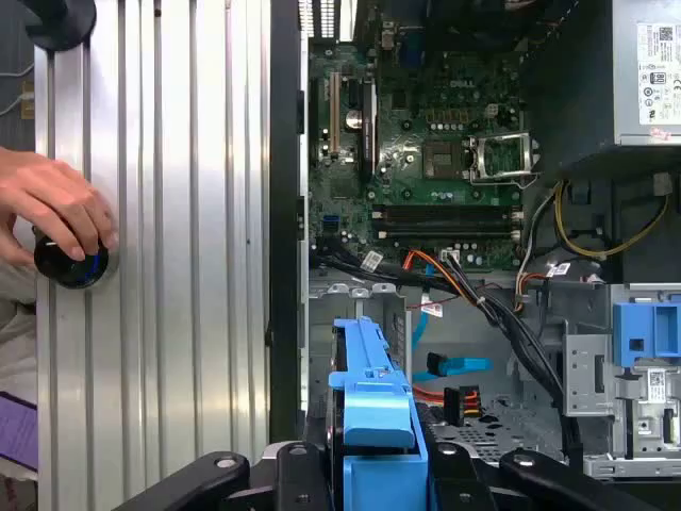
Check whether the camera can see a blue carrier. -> Yes
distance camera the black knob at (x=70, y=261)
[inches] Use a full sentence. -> From the lens, the black knob at (x=70, y=261) is about 16.3 in away.
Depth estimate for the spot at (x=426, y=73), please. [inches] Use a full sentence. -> The z-distance from the camera to the spot at (x=426, y=73) is 18.0 in.
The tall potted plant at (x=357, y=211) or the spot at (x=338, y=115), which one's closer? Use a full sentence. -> I can't answer that: there isn't a tall potted plant in the photo.
